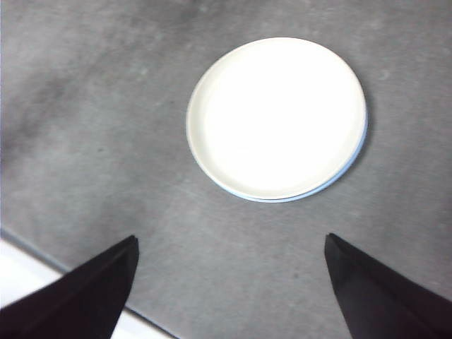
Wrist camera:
How far is the blue plate at (352,159) from me, looking through this camera?
34.1 cm

what is distance of the white plate at (275,117) to the camera
39.8 cm

Edge to edge, how wide is the white plate at (275,117)?
21.6 cm

